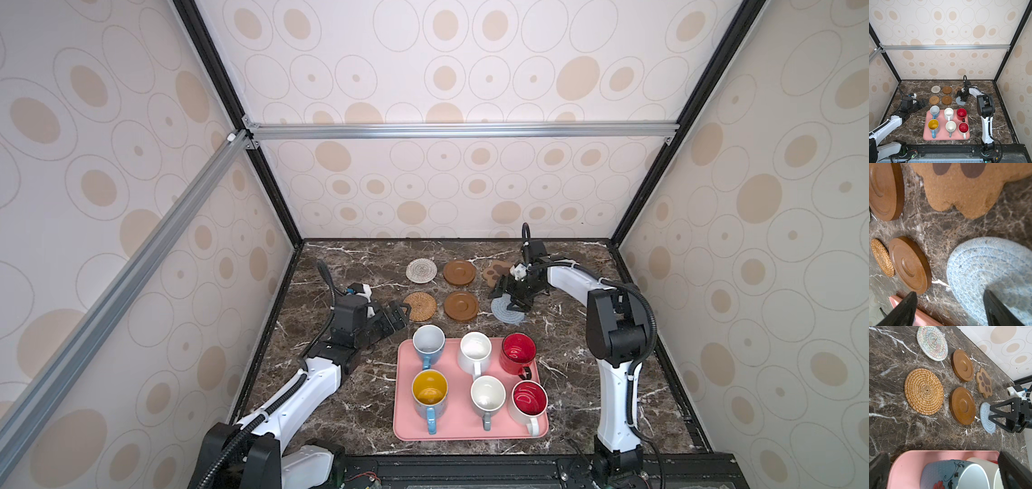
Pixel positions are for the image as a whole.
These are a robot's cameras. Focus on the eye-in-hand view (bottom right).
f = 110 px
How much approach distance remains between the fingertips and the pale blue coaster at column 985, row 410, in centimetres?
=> 27.5 centimeters
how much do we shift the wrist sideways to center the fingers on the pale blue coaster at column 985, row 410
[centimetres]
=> right by 15.7 centimeters
